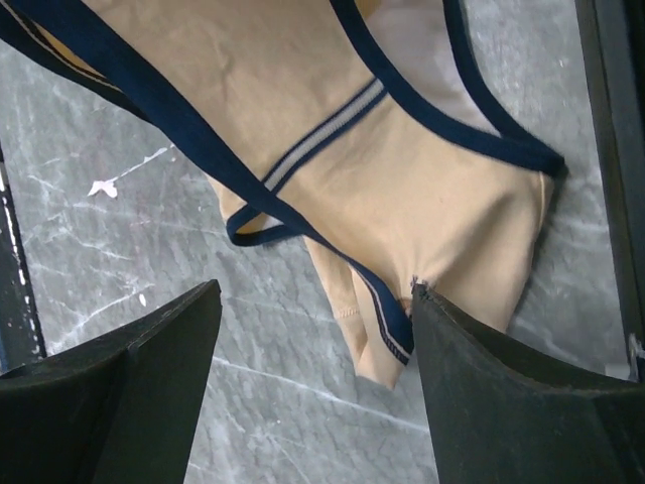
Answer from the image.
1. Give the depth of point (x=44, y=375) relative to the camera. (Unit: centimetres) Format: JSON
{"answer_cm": 7.3}
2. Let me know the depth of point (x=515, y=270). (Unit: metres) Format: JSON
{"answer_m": 0.163}
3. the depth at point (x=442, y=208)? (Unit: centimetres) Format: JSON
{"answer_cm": 16.4}
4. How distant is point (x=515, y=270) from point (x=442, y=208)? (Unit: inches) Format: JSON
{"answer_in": 1.4}
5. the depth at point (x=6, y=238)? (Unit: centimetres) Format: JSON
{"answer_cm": 37.7}
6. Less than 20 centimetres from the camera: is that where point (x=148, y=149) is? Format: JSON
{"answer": false}
